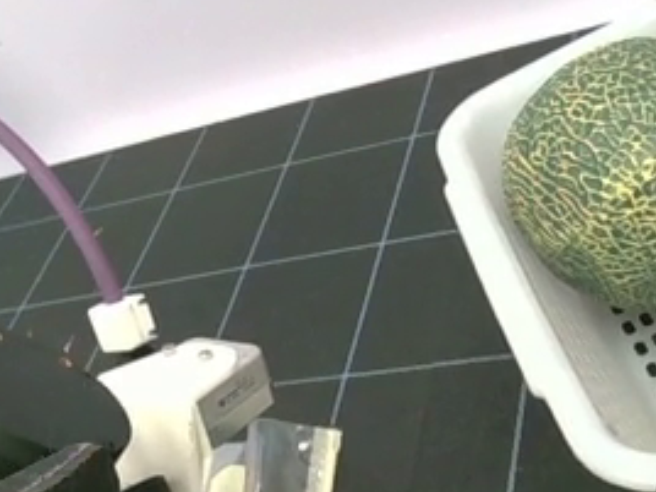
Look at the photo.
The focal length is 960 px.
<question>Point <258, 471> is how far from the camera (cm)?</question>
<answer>Roughly 51.5 cm from the viewpoint.</answer>
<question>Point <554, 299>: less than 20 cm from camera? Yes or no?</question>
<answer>No</answer>
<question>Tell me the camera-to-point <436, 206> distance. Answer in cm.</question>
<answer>Somewhere near 61.4 cm.</answer>
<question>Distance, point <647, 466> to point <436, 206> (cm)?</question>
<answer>Somewhere around 33.7 cm.</answer>
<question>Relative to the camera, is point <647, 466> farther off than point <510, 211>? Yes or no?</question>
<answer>No</answer>
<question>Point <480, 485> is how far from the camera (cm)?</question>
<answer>That's 44.3 cm.</answer>
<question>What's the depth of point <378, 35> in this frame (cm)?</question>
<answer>Roughly 75.9 cm from the viewpoint.</answer>
